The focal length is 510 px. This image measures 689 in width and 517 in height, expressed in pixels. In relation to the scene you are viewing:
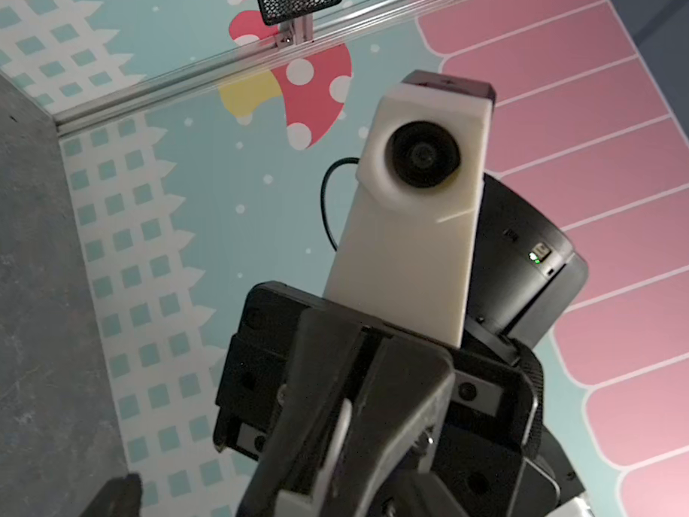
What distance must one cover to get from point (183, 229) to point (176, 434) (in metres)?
0.299

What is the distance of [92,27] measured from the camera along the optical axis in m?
0.642

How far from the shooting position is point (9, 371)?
448 millimetres

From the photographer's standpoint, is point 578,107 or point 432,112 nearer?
point 432,112

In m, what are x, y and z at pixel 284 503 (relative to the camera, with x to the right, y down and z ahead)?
(-0.015, 0.052, 0.118)

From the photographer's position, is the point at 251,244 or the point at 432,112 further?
the point at 251,244

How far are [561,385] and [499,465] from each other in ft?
2.325

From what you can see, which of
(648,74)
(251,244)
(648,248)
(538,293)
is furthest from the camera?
(648,74)

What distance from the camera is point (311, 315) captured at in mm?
166

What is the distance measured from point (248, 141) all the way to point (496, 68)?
440 mm

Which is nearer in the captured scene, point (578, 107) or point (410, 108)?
point (410, 108)

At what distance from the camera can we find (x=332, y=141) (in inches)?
33.65

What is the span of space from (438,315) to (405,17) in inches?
33.30

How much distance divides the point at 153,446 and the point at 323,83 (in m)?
0.619

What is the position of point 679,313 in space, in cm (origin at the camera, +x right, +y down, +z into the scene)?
(48.7, 7.2, 85.7)

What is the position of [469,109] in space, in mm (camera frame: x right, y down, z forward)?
(34, -40, 147)

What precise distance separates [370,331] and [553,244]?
0.116 metres

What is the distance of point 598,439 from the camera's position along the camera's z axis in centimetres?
81.6

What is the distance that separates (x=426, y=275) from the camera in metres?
0.171

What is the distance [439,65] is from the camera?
895mm

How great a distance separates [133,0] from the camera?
632mm

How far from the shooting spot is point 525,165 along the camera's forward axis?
874mm

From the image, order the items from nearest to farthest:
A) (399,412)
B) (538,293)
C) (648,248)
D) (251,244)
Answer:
(399,412) < (538,293) < (251,244) < (648,248)
